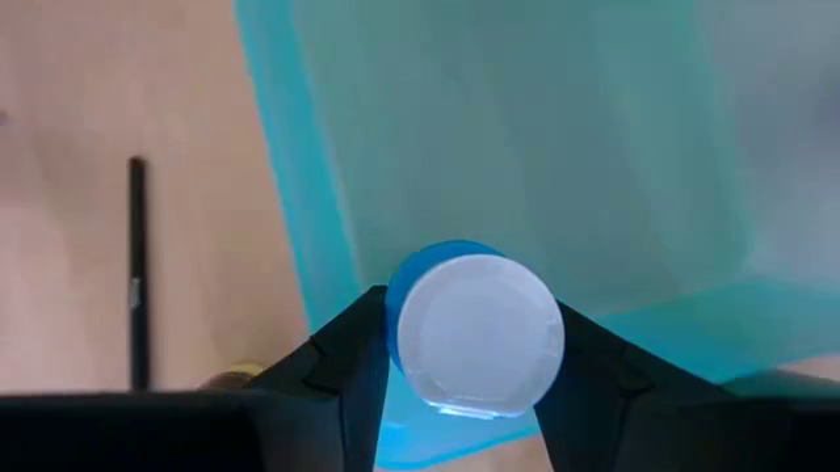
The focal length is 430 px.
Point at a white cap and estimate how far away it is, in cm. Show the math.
Pixel: (479, 329)
Opposite edges: (398, 336), (563, 336)
Size in the image = 563 - 398 = 165 px
Physical size: about 2.6 cm
Depth = focal length * physical size / size in the image = 430 * 2.6 / 165 = 6.8 cm
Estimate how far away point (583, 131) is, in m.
0.18
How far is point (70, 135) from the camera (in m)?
0.17
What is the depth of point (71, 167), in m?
0.17
